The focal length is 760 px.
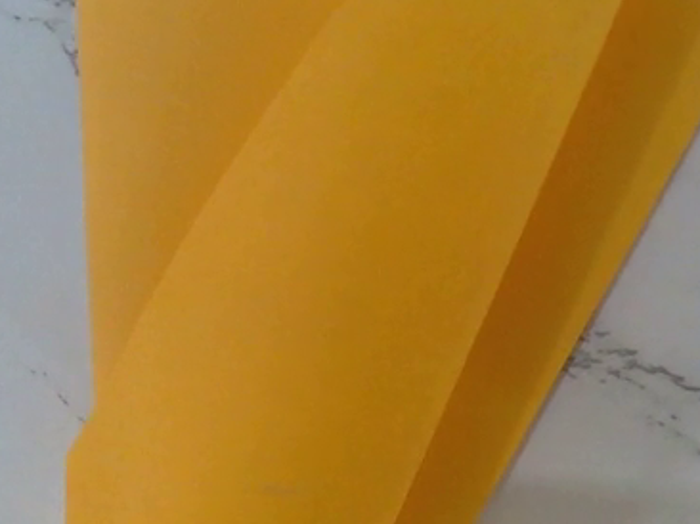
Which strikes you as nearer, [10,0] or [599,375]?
[599,375]

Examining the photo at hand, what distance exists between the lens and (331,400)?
3.46 inches

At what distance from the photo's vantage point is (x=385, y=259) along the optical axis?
0.276 feet

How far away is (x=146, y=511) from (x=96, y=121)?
2.04 inches

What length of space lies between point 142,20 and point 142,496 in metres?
0.061

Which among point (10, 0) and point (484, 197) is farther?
point (10, 0)

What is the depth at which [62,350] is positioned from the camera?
0.371ft

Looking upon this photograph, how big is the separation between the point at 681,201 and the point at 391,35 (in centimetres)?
3.5

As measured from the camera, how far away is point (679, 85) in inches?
2.96

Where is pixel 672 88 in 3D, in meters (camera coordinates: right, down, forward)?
(0.033, -0.018, 0.075)

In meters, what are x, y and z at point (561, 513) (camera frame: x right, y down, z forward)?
(0.025, 0.030, 0.086)

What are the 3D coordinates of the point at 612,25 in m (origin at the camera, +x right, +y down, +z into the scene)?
(0.027, -0.024, 0.077)

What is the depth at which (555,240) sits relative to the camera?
81mm

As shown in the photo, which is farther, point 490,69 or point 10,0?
point 10,0

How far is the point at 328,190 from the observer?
8.4 centimetres

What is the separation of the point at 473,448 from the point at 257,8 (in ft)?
0.191

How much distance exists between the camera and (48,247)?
4.40 inches

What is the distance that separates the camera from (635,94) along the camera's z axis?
7.6 centimetres

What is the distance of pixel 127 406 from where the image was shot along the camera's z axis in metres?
0.100

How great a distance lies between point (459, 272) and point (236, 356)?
2.9 centimetres
